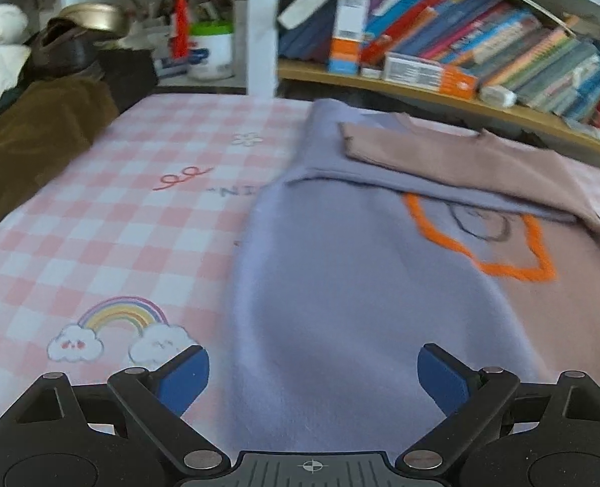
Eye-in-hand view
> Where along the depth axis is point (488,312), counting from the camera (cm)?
23.2 cm from the camera.
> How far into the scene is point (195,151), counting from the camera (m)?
The depth is 0.398 m.
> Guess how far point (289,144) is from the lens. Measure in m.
Its depth is about 0.420 m.
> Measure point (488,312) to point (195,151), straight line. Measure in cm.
Roughly 33.1 cm in a straight line.
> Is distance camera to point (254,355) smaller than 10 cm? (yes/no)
no
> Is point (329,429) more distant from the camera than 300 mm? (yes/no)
no
